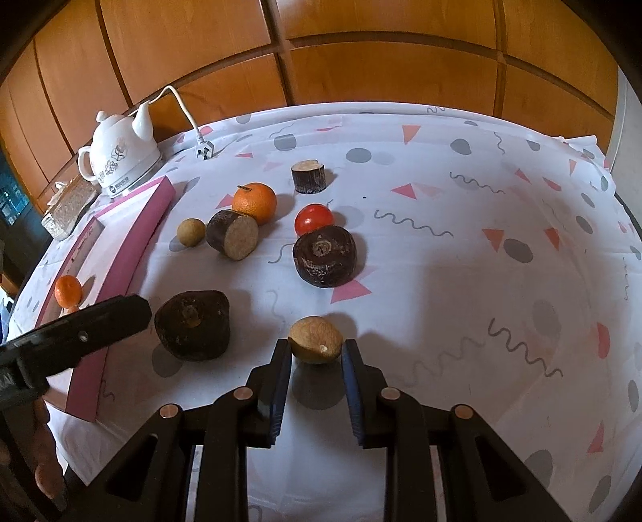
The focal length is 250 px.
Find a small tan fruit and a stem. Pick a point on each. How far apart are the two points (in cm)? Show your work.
Small tan fruit: pixel (317, 339), depth ≈ 12.1 cm
Stem: pixel (244, 188), depth ≈ 19.3 cm
Offset across the image ≈ 12.3 cm
Depth offset = 19.3 - 12.1 = 7.2 cm
Total distance = √(offset across the image² + depth offset²) = √(12.3² + 7.2²) = 14.3 cm
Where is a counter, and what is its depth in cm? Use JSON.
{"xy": [461, 282], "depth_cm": 14.9}
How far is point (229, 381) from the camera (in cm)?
13.0
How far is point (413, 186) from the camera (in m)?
0.220
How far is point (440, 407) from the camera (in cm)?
10.5
